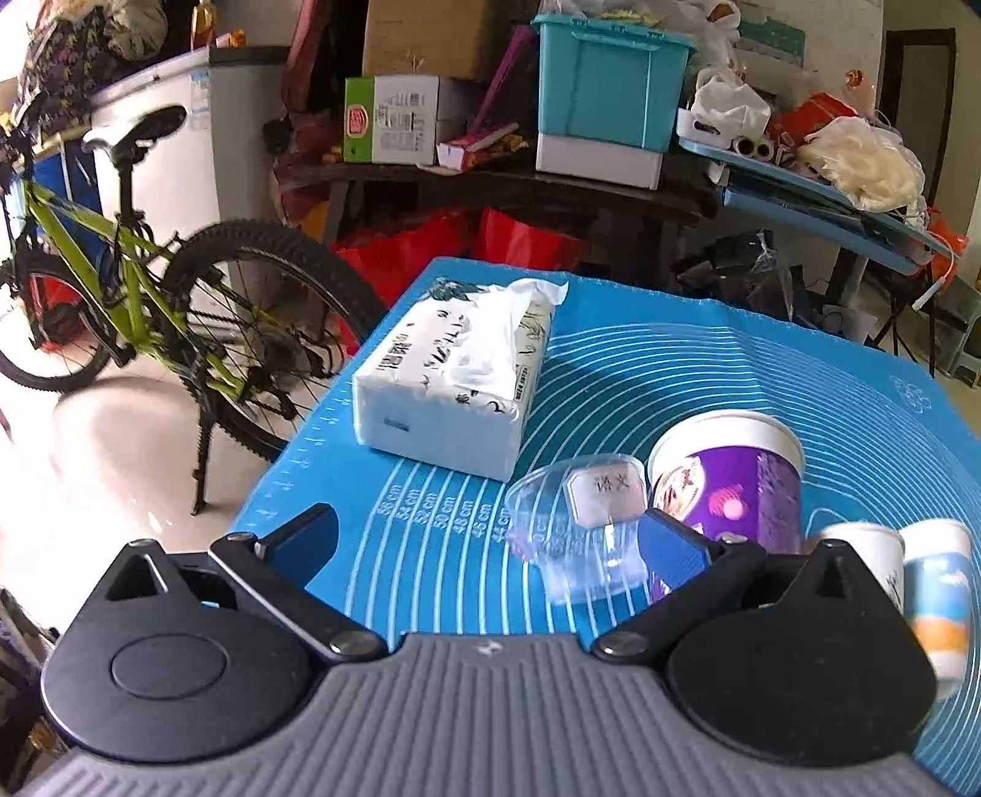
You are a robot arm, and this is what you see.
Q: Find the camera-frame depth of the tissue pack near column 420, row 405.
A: Around 21.4 centimetres.
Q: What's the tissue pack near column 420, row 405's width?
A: About 8.3 centimetres across.
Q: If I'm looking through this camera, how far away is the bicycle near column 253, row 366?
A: The camera is 59.6 centimetres from the bicycle near column 253, row 366.
